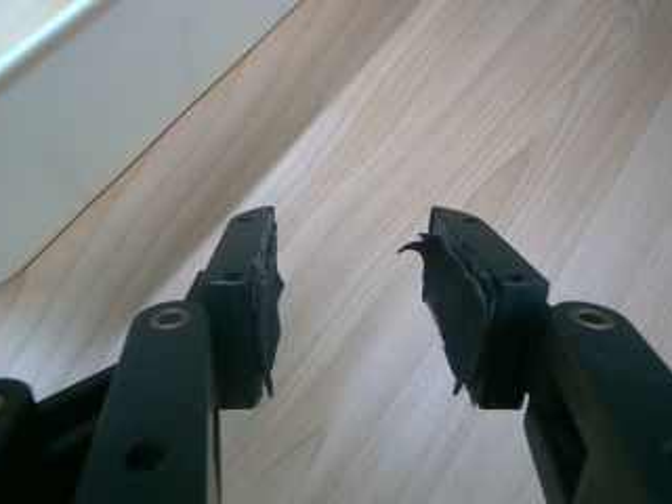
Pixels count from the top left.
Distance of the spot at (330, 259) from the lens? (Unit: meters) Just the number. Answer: 0.17
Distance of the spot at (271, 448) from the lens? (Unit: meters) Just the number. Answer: 0.15
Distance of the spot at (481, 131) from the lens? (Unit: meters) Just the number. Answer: 0.20
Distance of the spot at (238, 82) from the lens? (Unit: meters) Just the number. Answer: 0.19
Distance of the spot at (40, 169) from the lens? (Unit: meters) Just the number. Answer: 0.13
